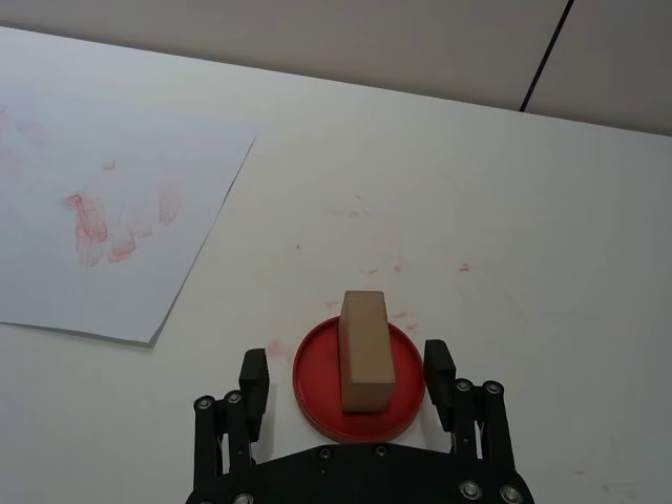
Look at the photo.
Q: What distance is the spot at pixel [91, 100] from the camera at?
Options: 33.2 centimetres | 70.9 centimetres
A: 33.2 centimetres
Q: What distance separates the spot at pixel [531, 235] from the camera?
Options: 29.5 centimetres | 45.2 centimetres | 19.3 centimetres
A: 29.5 centimetres
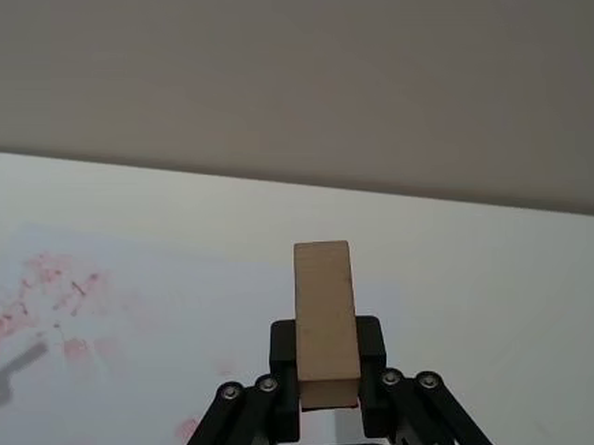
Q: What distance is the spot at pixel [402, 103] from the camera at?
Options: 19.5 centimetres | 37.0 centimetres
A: 37.0 centimetres
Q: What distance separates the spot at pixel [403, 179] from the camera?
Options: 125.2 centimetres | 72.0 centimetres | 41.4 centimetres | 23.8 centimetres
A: 41.4 centimetres
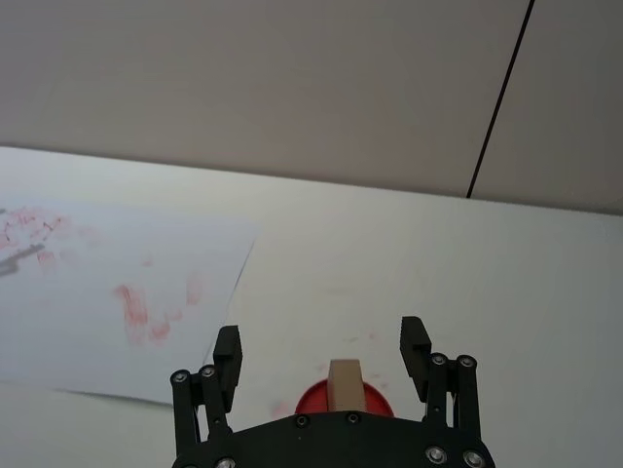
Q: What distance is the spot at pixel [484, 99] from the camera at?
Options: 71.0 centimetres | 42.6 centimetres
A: 42.6 centimetres
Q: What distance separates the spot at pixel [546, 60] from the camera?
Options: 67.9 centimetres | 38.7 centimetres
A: 38.7 centimetres
